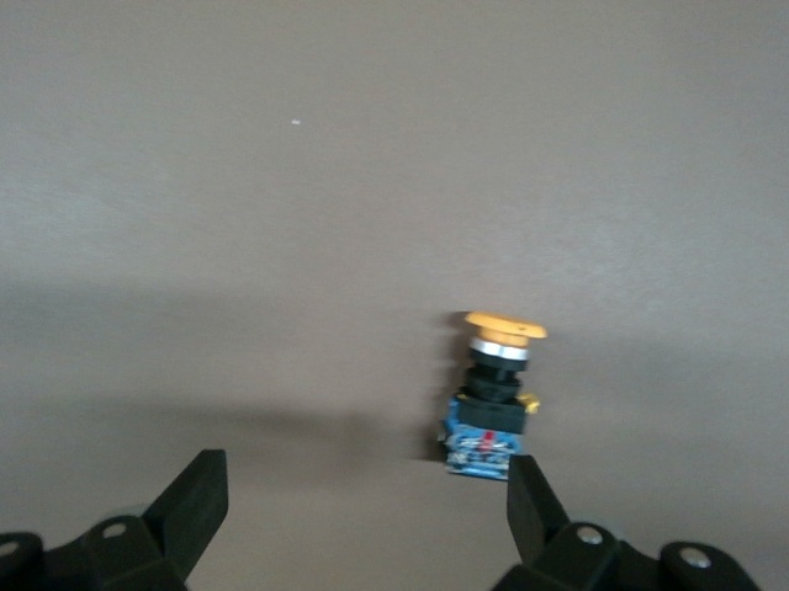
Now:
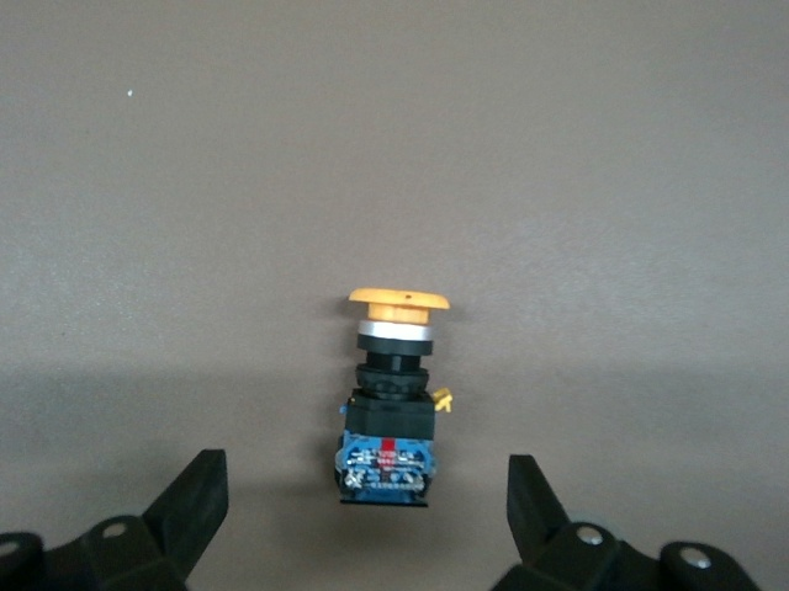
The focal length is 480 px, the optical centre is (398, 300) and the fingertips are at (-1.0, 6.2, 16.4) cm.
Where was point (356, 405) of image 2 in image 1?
[468, 403]
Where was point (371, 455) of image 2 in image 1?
[475, 442]
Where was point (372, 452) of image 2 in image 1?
[477, 439]
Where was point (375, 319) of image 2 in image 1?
[485, 339]
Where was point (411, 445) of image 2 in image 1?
[505, 436]
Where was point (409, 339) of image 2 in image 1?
[512, 358]
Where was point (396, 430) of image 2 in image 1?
[496, 425]
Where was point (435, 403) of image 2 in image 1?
[525, 407]
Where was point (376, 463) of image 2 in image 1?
[478, 447]
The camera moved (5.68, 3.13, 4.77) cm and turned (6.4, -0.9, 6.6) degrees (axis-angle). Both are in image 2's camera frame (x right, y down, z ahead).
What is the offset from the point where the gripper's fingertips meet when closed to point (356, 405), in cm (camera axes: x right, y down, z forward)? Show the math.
Same point in image 1: (468, 403)
Lens distortion: small
With the camera's turn undone = (468, 403) rotated by (-6.4, 0.9, -6.6) degrees = (493, 451)
Parallax in x = 493 - 356 = 137 px
Pixels from centre = 493 - 398 = 95 px
Depth = (focal length * move right - pixels from centre * move ahead) / parallax = (480 * 5.68 - 95 * 4.77) / 137 = (2726.4 - 453.15) / 137 = 2273.25 / 137 = 16.6 cm
Right of the camera = (x - centre x) * depth / focal length = (356 - 398) * 16.6 / 480 = -1.5 cm
Down from the camera = (y - centre y) * depth / focal length = (405 - 300) * 16.6 / 480 = 3.6 cm
From the fingertips = (right, down, depth) - fingertips = (-1.5, 3.6, 16.6) - (-1.0, 6.2, 16.4) = (-0.5, -2.6, 0.2) cm
If I closed now, would that point be between the fingertips? no
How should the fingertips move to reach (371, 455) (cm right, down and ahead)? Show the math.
Same point in image 1: (475, 442)
Lens distortion: small
With the camera's turn undone = (475, 442) rotated by (-6.4, 0.9, -6.6) degrees = (506, 492)
Parallax in x = 506 - 371 = 135 px
Pixels from centre = 506 - 398 = 108 px
Depth = (focal length * move right - pixels from centre * move ahead) / parallax = (480 * 5.68 - 108 * 4.77) / 135 = (2726.4 - 515.16) / 135 = 2211.24 / 135 = 16.4 cm
Right of the camera = (x - centre x) * depth / focal length = (371 - 398) * 16.4 / 480 = -0.9 cm
Down from the camera = (y - centre y) * depth / focal length = (455 - 300) * 16.4 / 480 = 5.3 cm
From the fingertips = (right, down, depth) - fingertips = (-0.9, 5.3, 16.4) - (-1.0, 6.2, 16.4) = (0.1, -0.9, 0.0) cm
If I closed now, would that point be between the fingertips? yes
